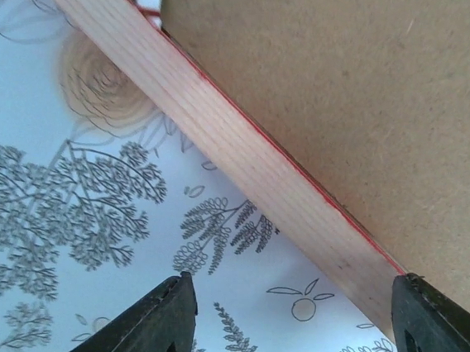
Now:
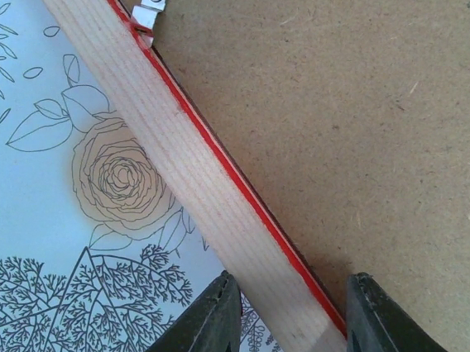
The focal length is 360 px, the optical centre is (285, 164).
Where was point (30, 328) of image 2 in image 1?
[5, 214]
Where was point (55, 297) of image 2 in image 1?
[33, 185]
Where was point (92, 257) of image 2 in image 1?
[73, 150]
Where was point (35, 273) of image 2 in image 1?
[15, 161]
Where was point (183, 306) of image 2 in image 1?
[156, 203]
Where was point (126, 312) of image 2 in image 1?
[101, 205]
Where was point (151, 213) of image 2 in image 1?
[134, 112]
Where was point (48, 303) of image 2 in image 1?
[25, 191]
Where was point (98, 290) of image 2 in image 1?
[75, 182]
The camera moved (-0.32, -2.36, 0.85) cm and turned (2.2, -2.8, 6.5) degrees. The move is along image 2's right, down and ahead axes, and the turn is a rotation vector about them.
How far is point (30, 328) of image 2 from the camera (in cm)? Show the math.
Same point in image 1: (5, 214)
Lens distortion: small
Without the rotation = (5, 214) rotated by (-2.2, 2.8, -6.5) degrees = (38, 256)
Shift in y = 256 − 328 = -72 px
Pixels from centre = 256 − 164 = 92 px
Depth = (focal length × move down − pixels from centre × move ahead) / shift = (360 × (-2.36) − 92 × 0.85) / (-72) = (-849.6 − 78.2) / (-72) = -927.8 / (-72) = 12.9 cm
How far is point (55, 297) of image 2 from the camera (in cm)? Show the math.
Same point in image 1: (33, 185)
Lens distortion: small
Without the rotation = (33, 185) rotated by (-2.2, 2.8, -6.5) degrees = (62, 225)
Shift in y = 225 − 297 = -72 px
Pixels from centre = 225 − 164 = 61 px
Depth = (focal length × move down − pixels from centre × move ahead) / shift = (360 × (-2.36) − 61 × 0.85) / (-72) = (-849.6 − 51.85) / (-72) = -901.45 / (-72) = 12.5 cm
